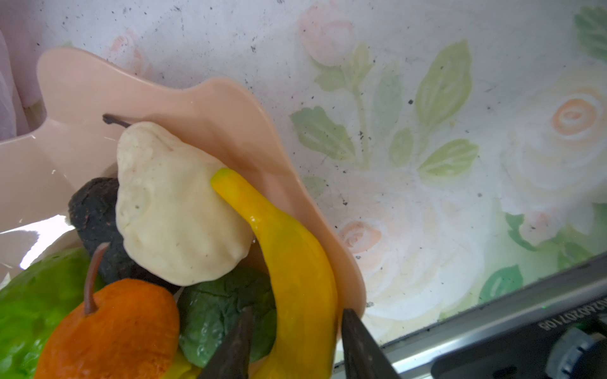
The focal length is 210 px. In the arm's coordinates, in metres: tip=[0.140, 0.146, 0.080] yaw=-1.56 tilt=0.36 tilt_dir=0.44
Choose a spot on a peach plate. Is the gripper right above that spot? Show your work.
Peach plate: pixel (230, 108)
Where the gripper would land: (309, 255)
Offset right in the picture ≈ -0.032 m
Offset up in the picture ≈ 0.090 m
Picture right, in the arm's axes = (cos(yaw), sin(yaw)) = (cos(-1.56), sin(-1.56)) = (0.011, -1.000)
Picture up, in the arm's axes = (-sin(yaw), cos(yaw)) = (1.000, 0.011)
Move = offset right × picture right + offset up × picture up = -0.032 × (0.011, -1.000) + 0.090 × (1.000, 0.011) = (0.090, 0.033) m
New position = tip + move = (0.140, 0.146) + (0.090, 0.033) = (0.230, 0.179) m
Distance to move = √(0.090² + 0.033²) = 0.096 m
Lined up (within 0.02 m)? 0.096 ≥ 0.02, so no
